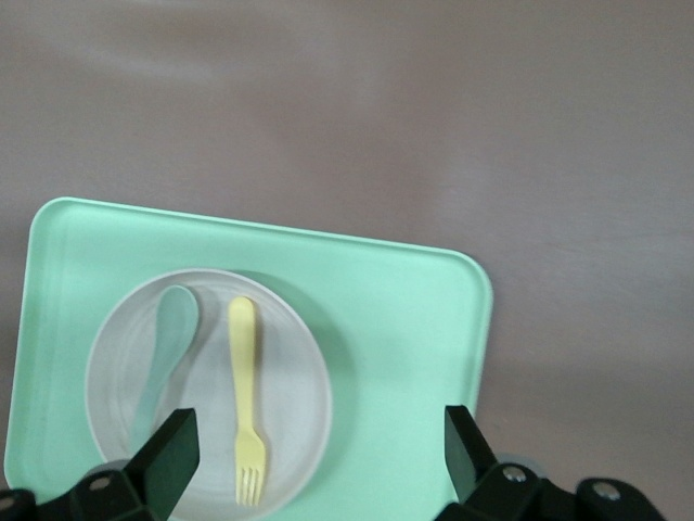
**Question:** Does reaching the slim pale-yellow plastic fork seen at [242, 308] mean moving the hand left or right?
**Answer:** left

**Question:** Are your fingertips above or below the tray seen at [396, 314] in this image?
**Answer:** below

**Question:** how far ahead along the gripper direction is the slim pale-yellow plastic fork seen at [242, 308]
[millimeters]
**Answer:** 166

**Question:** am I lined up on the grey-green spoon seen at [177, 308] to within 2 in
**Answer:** nope

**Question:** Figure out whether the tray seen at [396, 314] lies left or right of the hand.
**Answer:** right

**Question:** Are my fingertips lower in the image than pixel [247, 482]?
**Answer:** nope

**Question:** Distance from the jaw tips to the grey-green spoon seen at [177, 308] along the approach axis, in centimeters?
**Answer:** 16.3

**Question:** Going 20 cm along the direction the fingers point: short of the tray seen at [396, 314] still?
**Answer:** nope

